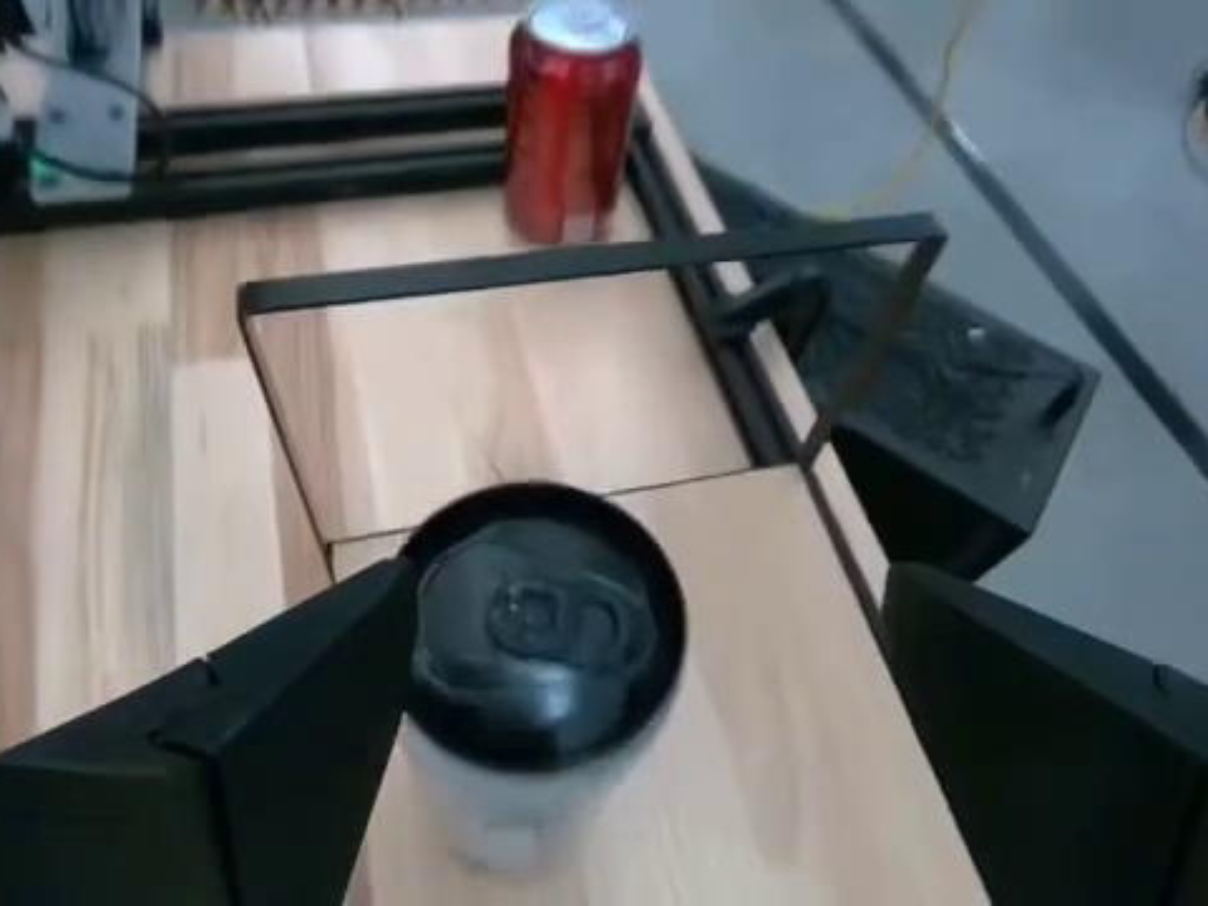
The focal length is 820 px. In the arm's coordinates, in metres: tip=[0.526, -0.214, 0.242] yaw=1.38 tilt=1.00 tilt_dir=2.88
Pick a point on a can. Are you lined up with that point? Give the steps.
Can: pixel (529, 640)
Where the gripper would land, going straight down: (616, 694)
Gap right in the image ≈ -0.015 m
Gap up in the image ≈ 0.008 m
Image right, in the arm's axes = (cos(yaw), sin(yaw)) = (cos(1.38), sin(1.38)) = (0.190, 0.982)
Image up, in the arm's axes = (-sin(yaw), cos(yaw)) = (-0.982, 0.190)
Move = gap right * image right + gap up * image up = -0.015 * (0.190, 0.982) + 0.008 * (-0.982, 0.190) = (-0.011, -0.013) m
Target = tip + move = (0.526, -0.214) + (-0.011, -0.013) = (0.515, -0.227) m
Length of the move = sqrt((-0.011)^2 + (-0.013)^2) = 0.017 m
Lined up (within 0.02 m)? 0.017 < 0.02, so yes
